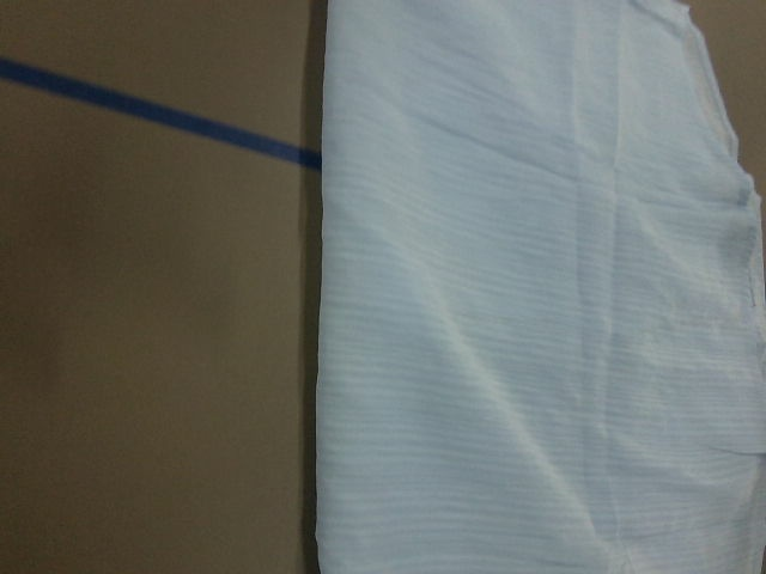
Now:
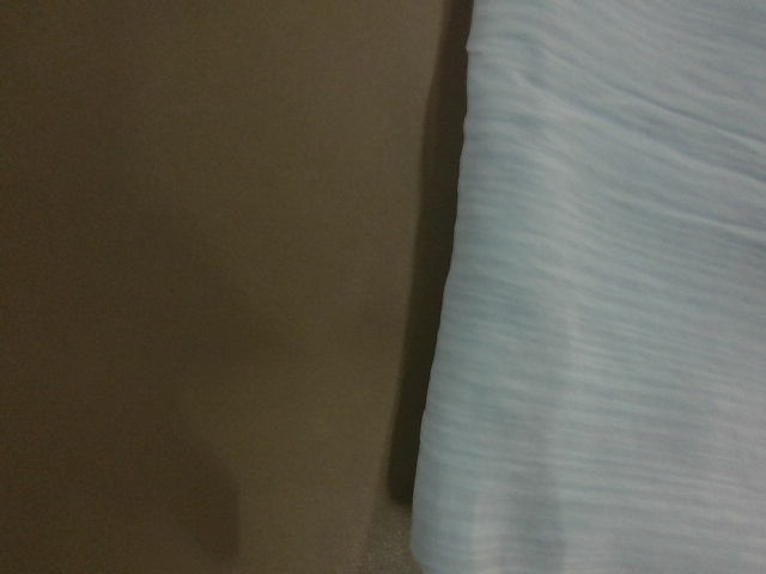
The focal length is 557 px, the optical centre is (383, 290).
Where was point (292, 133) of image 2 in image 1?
[211, 545]
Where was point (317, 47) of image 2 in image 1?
[222, 487]
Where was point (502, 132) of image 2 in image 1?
[340, 517]
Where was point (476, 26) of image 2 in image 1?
[319, 457]
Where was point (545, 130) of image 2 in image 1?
[366, 505]
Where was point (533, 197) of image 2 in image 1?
[363, 552]
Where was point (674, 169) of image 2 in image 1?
[447, 499]
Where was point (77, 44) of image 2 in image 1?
[67, 529]
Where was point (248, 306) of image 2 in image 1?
out of view
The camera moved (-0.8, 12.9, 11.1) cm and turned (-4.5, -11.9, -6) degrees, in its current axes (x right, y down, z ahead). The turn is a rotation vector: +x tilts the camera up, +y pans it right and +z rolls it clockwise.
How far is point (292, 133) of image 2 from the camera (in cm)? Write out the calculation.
Same point in image 1: (211, 545)
Lens distortion: small
With the camera's turn undone = (211, 545) rotated by (4.5, 11.9, 6) degrees = (314, 472)
Disparity in y = 472 - 133 = 339 px
Pixels from centre = 472 - 290 = 182 px
Depth = (focal length * move down - pixels from centre * move ahead) / disparity = (557 * 12.9 - 182 * 11.1) / 339 = (7185.3 - 2020.2) / 339 = 5165.1 / 339 = 15.2 cm
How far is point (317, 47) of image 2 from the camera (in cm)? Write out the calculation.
Same point in image 1: (222, 487)
Lens distortion: small
With the camera's turn undone = (222, 487) rotated by (4.5, 11.9, 6) degrees = (328, 421)
Disparity in y = 421 - 47 = 374 px
Pixels from centre = 421 - 290 = 131 px
Depth = (focal length * move down - pixels from centre * move ahead) / disparity = (557 * 12.9 - 131 * 11.1) / 374 = (7185.3 - 1454.1) / 374 = 5731.2 / 374 = 15.3 cm
